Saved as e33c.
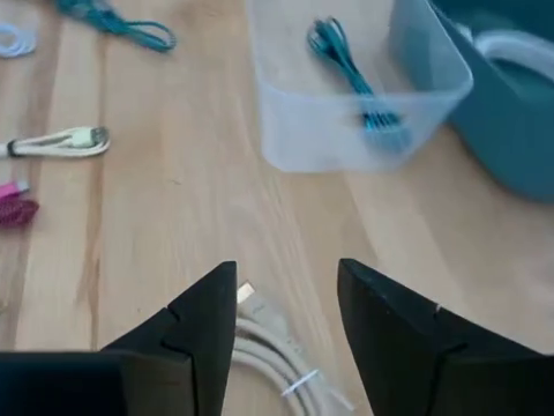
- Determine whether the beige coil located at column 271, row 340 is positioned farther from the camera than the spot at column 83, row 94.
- No.
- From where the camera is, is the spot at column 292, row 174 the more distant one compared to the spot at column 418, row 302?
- Yes.
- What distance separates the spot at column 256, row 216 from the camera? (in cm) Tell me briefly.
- 28 cm from the camera.
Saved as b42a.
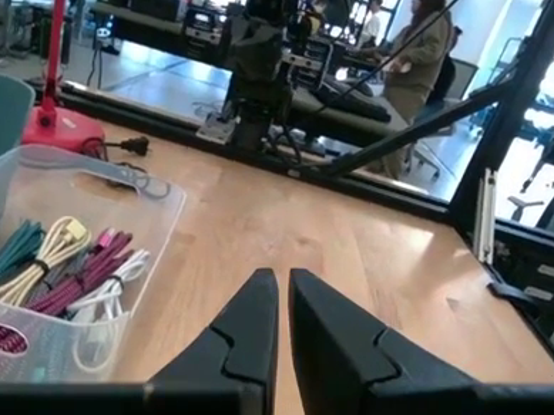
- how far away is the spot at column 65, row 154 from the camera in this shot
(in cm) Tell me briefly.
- The spot at column 65, row 154 sits about 49 cm away.
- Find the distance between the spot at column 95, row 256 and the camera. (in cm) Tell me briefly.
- Depth: 33 cm.
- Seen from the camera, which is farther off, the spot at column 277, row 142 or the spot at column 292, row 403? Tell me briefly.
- The spot at column 277, row 142 is further.
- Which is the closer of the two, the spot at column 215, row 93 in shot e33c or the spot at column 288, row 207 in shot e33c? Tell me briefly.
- Closer: the spot at column 288, row 207 in shot e33c
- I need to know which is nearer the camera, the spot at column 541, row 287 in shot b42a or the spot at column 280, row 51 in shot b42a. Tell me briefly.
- The spot at column 280, row 51 in shot b42a sits closer.
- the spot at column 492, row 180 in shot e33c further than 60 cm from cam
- No.
